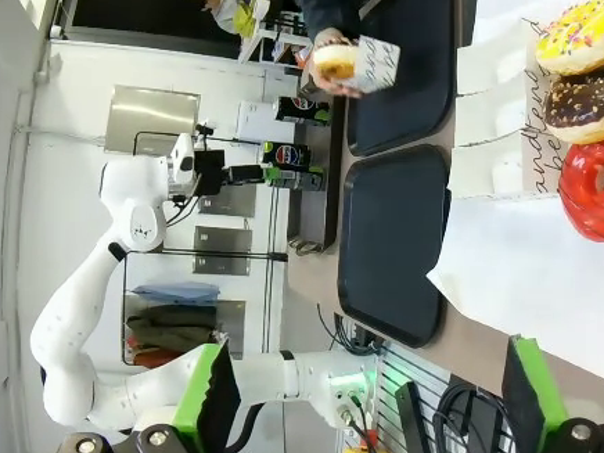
[request] Depth reading at the surface at [276, 331]?
Options: 3.52 m | 5.54 m
[reply] 3.52 m
[request] How much greater is the camera distance to the surface at [258, 79] than to the surface at [394, 103]?
Options: 2.88 m | 6.49 m | 1.92 m | 4.32 m
[reply] 2.88 m
[request] Which object, the surface at [107, 111] or the surface at [588, 272], has more distance to the camera?
Options: the surface at [107, 111] | the surface at [588, 272]
[reply] the surface at [107, 111]
[request] Camera-to-surface at [470, 377] range?
Options: 0.27 m | 1.85 m | 0.97 m | 0.51 m
[reply] 0.51 m
[request] If I'm looking through this camera, how far away is the surface at [130, 290]?
Options: 4.69 m | 3.34 m
[reply] 3.34 m
[request] The surface at [130, 290] from the surface at [276, 331], distance?
Options: 1.64 m | 1.06 m | 0.68 m | 2.54 m
[reply] 1.06 m
